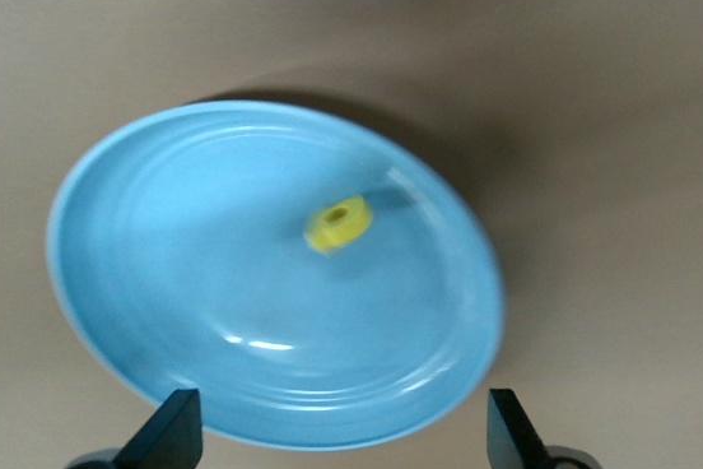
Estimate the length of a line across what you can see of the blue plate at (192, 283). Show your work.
Real size ~ 19.3 cm
Edge pixels: (72, 171), (482, 376)
Size in the image = sqrt((482 - 72)**2 + (376 - 171)**2) = 458 px
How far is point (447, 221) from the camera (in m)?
0.196
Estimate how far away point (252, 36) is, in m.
0.182
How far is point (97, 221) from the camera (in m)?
0.215
